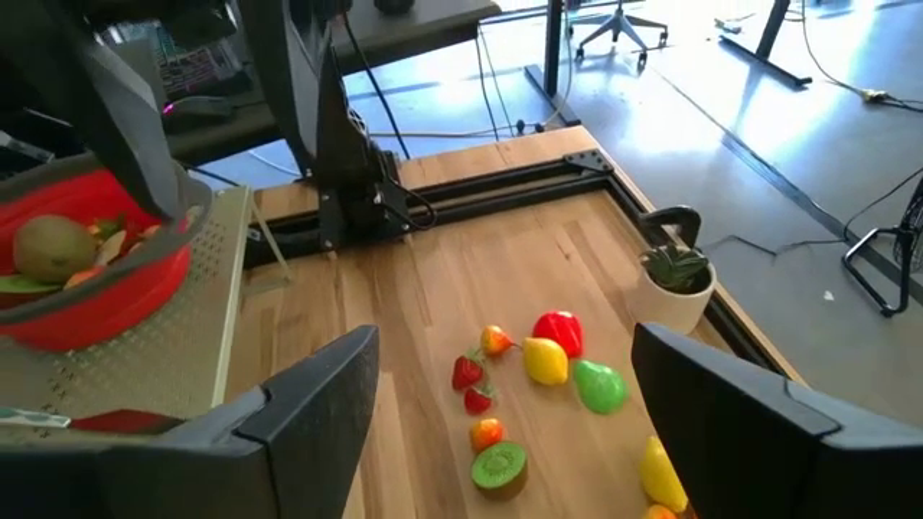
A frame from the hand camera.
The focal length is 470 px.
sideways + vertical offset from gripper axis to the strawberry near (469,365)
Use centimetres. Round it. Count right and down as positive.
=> (-1, +22)
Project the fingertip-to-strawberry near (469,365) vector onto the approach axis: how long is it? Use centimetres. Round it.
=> 32
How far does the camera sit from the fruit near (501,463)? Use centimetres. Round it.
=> 41
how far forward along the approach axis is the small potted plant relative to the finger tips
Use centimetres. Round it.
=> 34
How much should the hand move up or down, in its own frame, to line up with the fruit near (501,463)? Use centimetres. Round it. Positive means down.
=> +25
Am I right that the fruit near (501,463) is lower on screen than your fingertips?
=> yes
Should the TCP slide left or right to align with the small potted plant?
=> right
